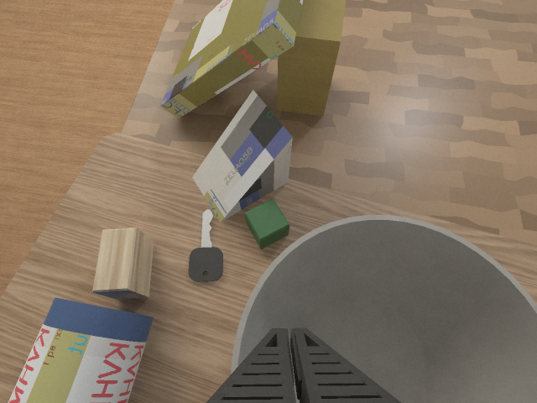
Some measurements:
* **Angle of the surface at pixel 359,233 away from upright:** 9°
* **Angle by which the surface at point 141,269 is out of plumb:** 0°
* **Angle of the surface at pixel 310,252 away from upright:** 12°
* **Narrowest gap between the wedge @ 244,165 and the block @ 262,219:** 0.5 in
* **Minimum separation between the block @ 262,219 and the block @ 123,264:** 2.9 in
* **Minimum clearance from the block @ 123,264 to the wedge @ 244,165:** 2.1 in
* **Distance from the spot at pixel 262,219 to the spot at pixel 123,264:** 3.8 in
